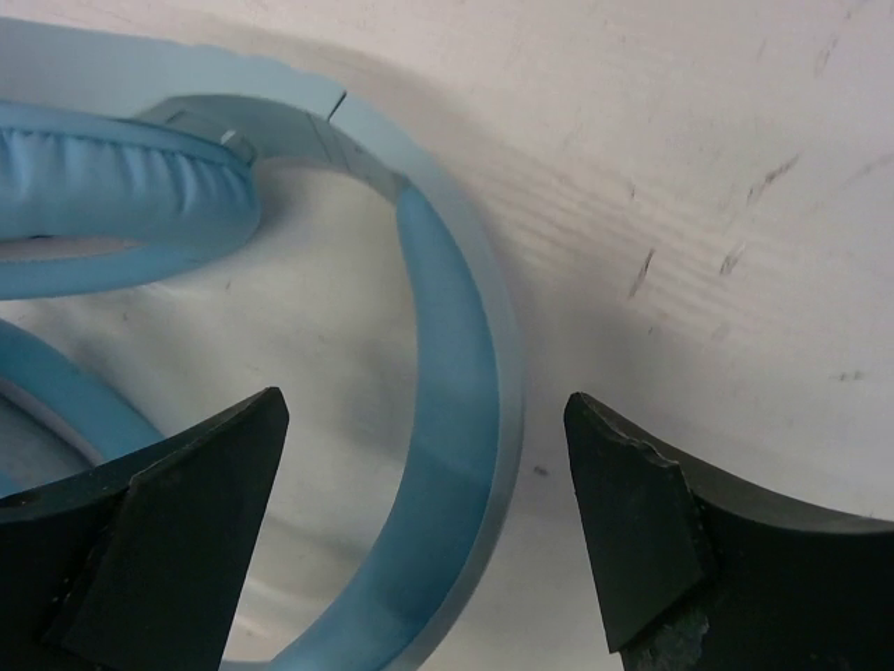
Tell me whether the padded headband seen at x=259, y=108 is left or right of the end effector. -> Left.
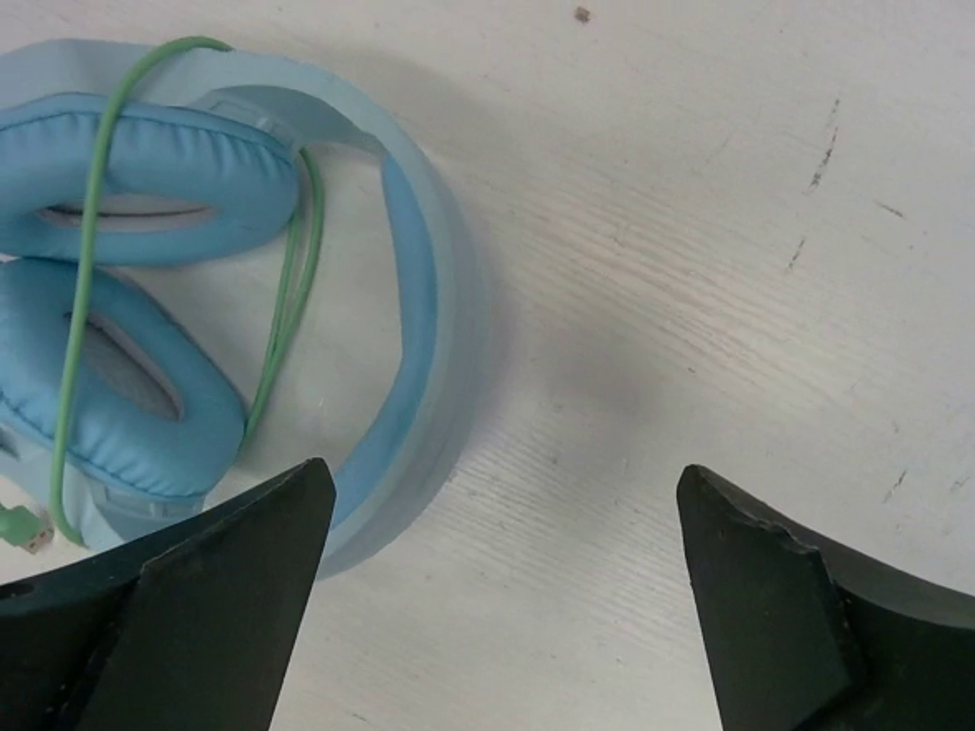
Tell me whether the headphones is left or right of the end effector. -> Left.
